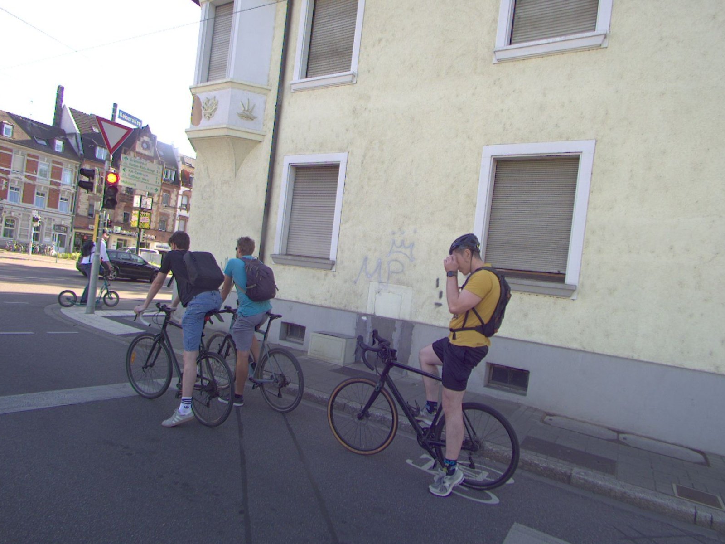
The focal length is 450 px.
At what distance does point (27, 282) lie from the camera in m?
15.4

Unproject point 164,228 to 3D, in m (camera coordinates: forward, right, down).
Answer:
(65.70, -29.10, -6.11)

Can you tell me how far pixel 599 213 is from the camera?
237 inches

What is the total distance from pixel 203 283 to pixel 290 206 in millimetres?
4909

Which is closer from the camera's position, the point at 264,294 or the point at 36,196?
the point at 264,294

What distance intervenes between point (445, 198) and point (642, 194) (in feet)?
8.75

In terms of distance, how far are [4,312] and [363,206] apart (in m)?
7.69

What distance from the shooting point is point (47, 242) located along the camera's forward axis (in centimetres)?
5237

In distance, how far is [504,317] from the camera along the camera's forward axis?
347cm

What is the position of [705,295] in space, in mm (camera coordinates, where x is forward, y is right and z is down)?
(5375, 4115, 278)

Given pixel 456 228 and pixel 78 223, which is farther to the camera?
pixel 78 223

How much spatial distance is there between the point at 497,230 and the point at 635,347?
2.38 m

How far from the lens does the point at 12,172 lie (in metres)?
49.2

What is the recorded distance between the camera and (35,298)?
1160 centimetres

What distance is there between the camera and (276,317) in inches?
197

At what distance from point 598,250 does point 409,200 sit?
2919mm

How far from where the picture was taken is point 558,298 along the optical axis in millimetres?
6193

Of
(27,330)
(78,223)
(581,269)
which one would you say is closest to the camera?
(581,269)

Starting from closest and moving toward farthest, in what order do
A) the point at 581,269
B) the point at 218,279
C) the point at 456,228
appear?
the point at 218,279 → the point at 581,269 → the point at 456,228

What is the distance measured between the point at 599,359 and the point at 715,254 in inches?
70.0

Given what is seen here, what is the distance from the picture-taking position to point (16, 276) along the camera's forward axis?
1674cm

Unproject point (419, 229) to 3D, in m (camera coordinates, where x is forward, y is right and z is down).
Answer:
(7.33, 0.94, -0.67)
